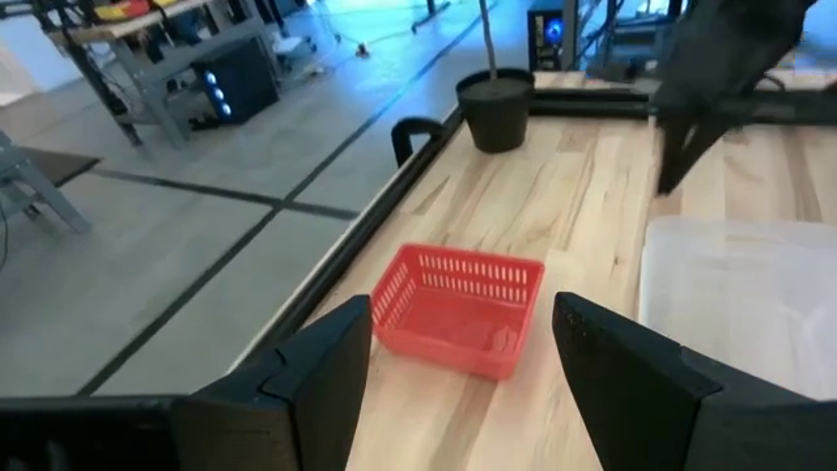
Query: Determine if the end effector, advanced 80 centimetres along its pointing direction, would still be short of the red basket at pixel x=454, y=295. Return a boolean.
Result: false
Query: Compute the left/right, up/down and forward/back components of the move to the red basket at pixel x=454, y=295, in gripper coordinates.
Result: 2.3 centimetres right / 15.8 centimetres down / 31.8 centimetres forward
